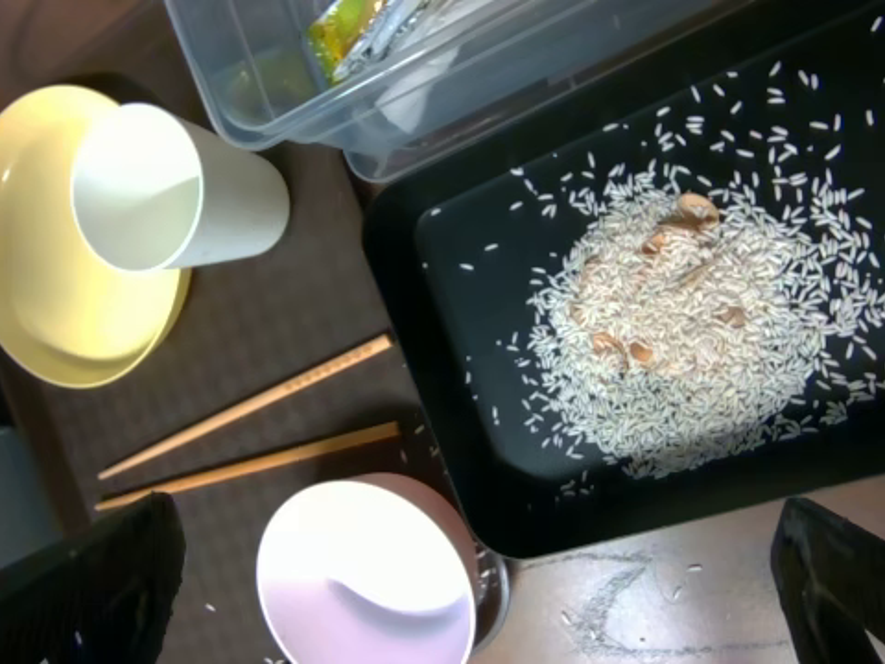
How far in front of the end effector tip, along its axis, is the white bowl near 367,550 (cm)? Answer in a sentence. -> In the gripper's forward direction, the gap from the tips to the white bowl near 367,550 measures 18.4 centimetres.
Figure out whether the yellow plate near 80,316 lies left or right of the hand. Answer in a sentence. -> Compared with the jaws, the yellow plate near 80,316 is off to the left.
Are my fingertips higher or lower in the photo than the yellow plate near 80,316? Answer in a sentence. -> The fingertips are lower in the photo.
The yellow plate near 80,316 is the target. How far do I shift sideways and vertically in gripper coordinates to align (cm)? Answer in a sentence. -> The gripper should go 25.9 centimetres to the left and 8.3 centimetres down.
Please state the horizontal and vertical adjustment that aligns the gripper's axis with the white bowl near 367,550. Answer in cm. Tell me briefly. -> Shift 5.9 centimetres to the left and 18.4 centimetres down.
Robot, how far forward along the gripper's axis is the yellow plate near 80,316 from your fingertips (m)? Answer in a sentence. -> Along the tool axis, the yellow plate near 80,316 sits beyond the tool tip by 0.285 metres.
